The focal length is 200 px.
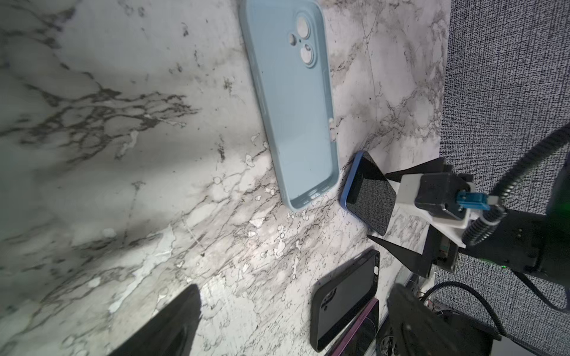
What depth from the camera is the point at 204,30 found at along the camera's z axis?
0.12 m

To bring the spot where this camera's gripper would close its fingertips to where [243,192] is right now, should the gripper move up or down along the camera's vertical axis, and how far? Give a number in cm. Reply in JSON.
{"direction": "up", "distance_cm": 4.4}

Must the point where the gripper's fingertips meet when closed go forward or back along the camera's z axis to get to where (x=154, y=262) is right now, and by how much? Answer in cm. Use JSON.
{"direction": "forward", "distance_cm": 2.1}

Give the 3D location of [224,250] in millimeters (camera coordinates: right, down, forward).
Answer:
(-49, 46, 144)

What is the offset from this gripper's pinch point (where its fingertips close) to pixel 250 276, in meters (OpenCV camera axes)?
(-0.033, 0.020, 0.068)

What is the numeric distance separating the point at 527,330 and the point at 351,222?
69.4 centimetres

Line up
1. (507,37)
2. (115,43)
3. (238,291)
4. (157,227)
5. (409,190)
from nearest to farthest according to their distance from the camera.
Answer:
(115,43) < (157,227) < (238,291) < (409,190) < (507,37)

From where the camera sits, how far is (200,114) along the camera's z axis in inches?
4.80

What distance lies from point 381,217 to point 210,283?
246 mm

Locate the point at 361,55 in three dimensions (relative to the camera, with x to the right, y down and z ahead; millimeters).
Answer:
(77, -133, 224)

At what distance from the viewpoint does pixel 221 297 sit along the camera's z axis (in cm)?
14.7

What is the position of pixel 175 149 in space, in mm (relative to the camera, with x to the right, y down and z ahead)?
(-68, -18, 115)

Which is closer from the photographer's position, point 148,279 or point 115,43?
point 115,43

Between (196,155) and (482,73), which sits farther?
(482,73)

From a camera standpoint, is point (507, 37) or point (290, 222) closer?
point (290, 222)

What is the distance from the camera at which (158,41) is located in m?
0.10

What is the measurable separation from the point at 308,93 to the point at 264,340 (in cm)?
21.4

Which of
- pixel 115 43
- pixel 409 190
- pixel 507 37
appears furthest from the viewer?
pixel 507 37

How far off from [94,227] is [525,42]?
27.55 inches

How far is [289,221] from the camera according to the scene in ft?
0.60

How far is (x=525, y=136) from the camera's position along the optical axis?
0.43 metres

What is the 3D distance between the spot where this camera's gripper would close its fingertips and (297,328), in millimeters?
151

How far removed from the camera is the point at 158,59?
4.12 inches

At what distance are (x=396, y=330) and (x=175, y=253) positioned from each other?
0.12 m

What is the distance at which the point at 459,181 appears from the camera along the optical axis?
174mm

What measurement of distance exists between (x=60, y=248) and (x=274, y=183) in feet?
0.40

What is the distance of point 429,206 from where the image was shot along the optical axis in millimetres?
170
